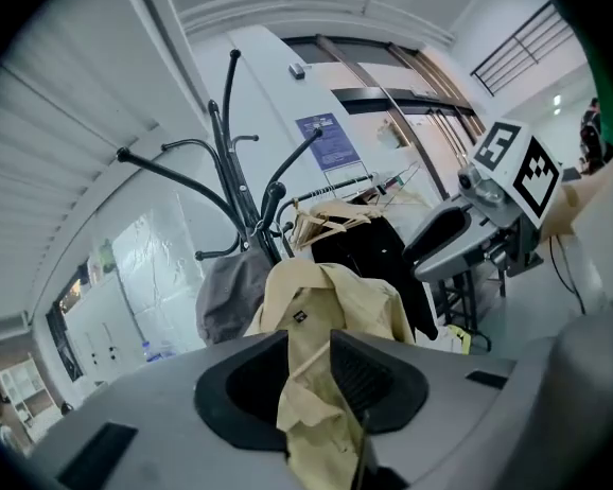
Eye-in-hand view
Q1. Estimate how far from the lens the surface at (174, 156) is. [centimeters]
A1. 91.0cm

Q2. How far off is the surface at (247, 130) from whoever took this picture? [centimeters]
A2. 96.4cm

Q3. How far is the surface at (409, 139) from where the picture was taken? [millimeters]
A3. 1478mm

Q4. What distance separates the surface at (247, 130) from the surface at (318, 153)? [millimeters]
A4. 530mm

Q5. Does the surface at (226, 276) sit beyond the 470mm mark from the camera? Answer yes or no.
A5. no

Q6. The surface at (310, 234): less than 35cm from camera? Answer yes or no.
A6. no

